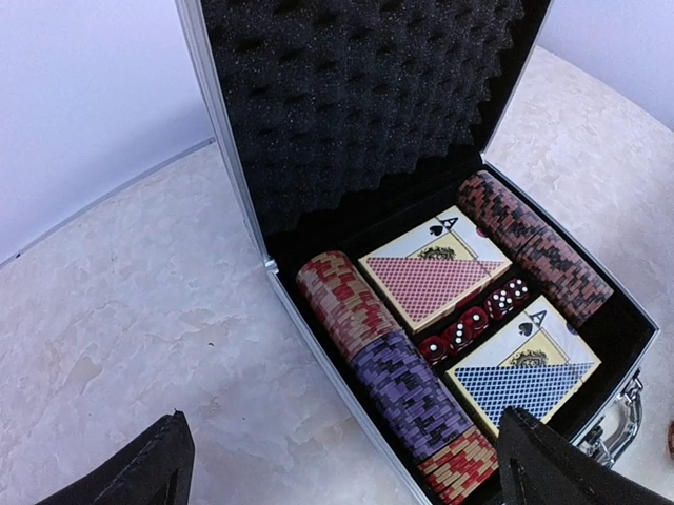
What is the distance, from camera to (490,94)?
0.735 feet

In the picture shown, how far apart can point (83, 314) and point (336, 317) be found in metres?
0.230

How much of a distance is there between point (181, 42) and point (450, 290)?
13.16 inches

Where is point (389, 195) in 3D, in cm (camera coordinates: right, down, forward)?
(3.7, -4.2, 26.5)

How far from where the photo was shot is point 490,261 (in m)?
0.247

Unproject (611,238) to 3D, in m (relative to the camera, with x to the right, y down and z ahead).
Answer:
(0.253, -0.014, 0.281)

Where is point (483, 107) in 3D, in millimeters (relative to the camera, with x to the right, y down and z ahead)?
(104, -104, 239)

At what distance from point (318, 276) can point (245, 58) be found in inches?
5.57

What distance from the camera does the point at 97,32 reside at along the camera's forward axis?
0.808 ft

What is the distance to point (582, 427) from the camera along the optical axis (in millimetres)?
168

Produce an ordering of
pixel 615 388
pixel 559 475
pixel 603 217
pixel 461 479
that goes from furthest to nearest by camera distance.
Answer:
pixel 603 217 → pixel 615 388 → pixel 461 479 → pixel 559 475

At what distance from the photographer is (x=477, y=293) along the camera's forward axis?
0.242 m

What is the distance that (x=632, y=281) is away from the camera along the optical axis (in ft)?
0.830

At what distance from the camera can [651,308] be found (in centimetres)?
23.6

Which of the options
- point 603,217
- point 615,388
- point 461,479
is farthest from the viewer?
point 603,217

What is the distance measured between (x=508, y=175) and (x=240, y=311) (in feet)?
0.899

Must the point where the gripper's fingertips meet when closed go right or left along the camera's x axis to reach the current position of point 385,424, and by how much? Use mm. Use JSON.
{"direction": "right", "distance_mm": 25}

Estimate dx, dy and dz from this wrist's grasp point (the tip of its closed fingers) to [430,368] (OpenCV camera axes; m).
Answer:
(0.050, 0.014, 0.102)

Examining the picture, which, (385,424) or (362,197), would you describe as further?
(362,197)

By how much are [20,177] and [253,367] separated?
319mm

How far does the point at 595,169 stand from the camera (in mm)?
334

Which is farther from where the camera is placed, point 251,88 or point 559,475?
point 251,88

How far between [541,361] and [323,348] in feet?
0.448

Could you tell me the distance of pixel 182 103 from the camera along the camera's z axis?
14.30 inches

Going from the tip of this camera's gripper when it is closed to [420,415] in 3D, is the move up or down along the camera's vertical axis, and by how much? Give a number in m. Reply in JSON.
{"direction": "down", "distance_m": 0.032}

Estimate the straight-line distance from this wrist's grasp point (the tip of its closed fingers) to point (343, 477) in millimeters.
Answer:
131
